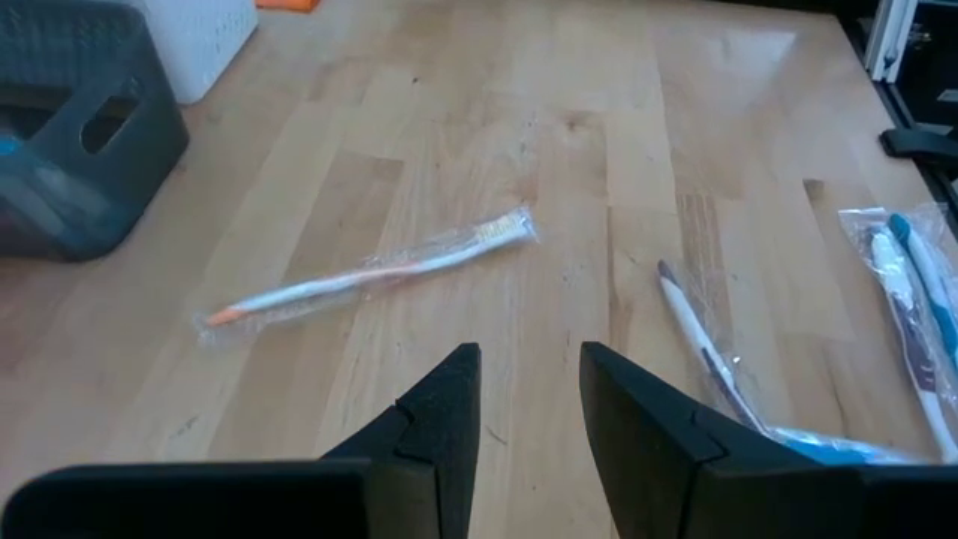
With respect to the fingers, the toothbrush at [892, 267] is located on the right.
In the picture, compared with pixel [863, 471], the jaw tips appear higher.
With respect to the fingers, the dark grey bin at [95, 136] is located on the left.
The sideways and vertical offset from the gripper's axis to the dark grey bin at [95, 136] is 22 cm left and 4 cm up.
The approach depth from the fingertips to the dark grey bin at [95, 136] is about 17 cm.
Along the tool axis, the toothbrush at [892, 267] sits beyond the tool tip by 18 cm.
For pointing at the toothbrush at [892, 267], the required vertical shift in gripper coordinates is down.
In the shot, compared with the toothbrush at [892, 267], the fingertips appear lower.
